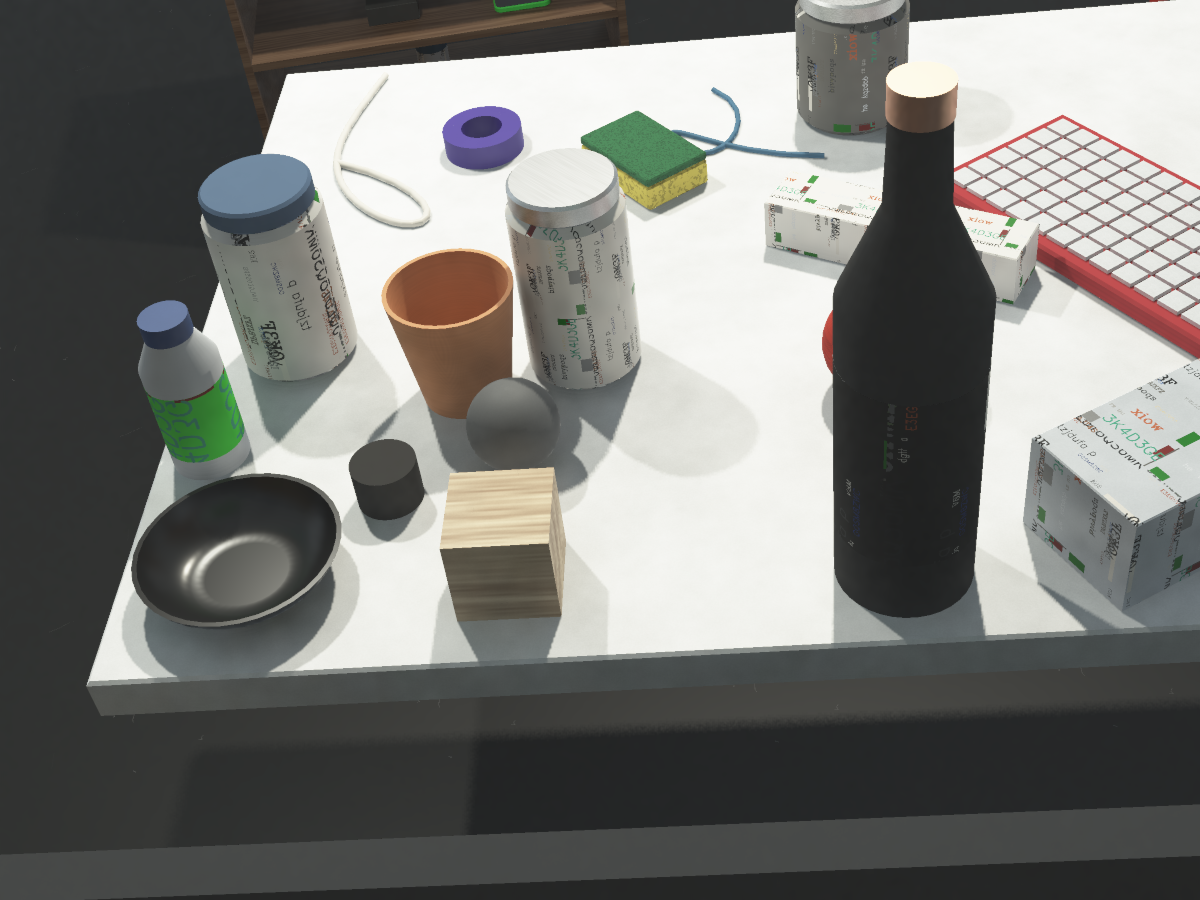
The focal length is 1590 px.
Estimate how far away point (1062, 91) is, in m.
1.216
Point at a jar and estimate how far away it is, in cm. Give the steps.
Location: (278, 266)
Opposite edges: (244, 157), (314, 377)
Apparent span = √((314 - 244)² + (377 - 157)²) = 231 px
Actual span ≈ 14.7 cm
Depth = focal length × actual span / apparent span = 1590 × 14.7 / 231 = 101.2 cm
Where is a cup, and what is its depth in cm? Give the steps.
Location: (458, 347)
Opposite edges: (405, 353), (512, 306)
Apparent span = √((512 - 405)² + (353 - 306)²) = 117 px
Actual span ≈ 7.2 cm
Depth = focal length × actual span / apparent span = 1590 × 7.2 / 117 = 97.8 cm
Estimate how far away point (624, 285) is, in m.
0.972
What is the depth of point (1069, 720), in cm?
159.8
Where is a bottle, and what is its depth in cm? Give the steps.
Location: (911, 370)
Opposite edges: (833, 339), (992, 339)
Apparent span = 992 - 833 = 159 px
Actual span ≈ 7.3 cm
Depth = focal length × actual span / apparent span = 1590 × 7.3 / 159 = 73.0 cm
